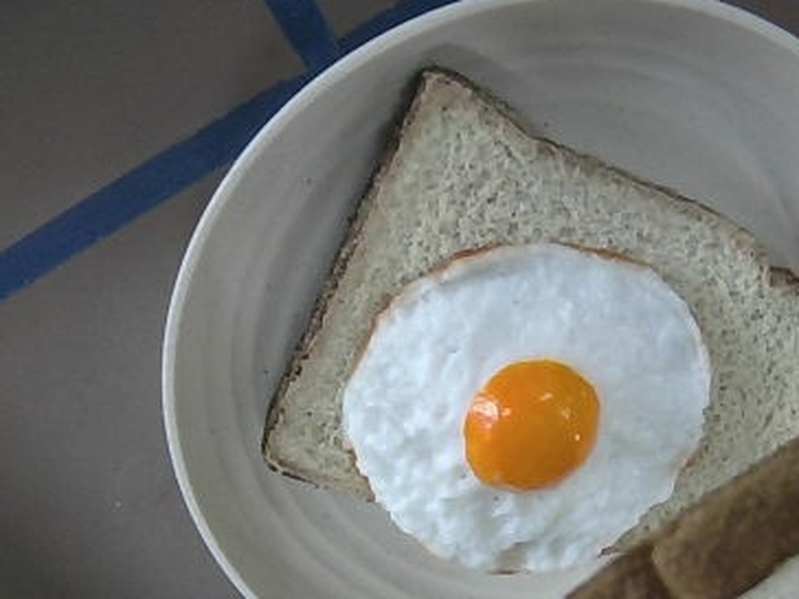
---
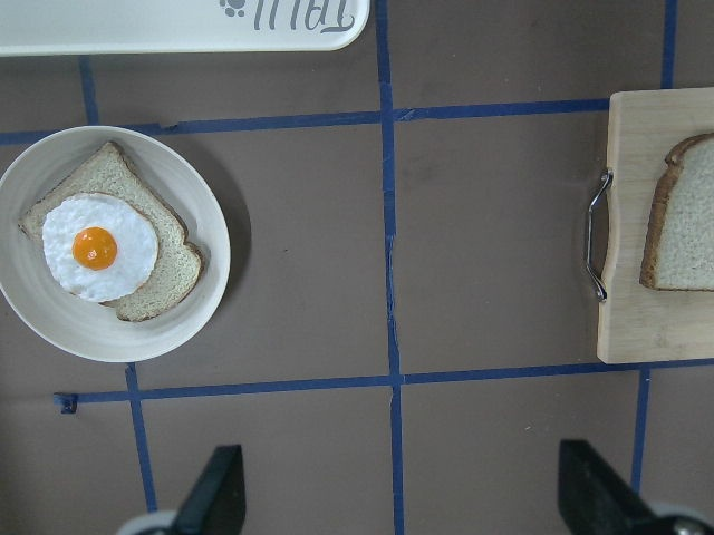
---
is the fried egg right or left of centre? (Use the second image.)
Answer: Left.
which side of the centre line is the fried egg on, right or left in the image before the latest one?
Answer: Right.
